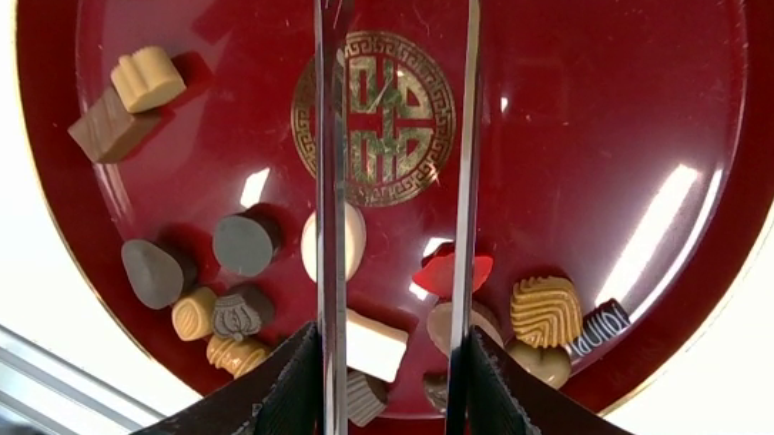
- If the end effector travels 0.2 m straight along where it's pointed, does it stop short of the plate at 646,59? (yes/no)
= no
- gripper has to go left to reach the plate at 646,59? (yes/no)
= no
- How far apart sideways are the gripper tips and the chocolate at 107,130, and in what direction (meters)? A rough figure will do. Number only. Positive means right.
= -0.12
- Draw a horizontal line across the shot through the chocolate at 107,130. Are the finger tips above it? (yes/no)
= no
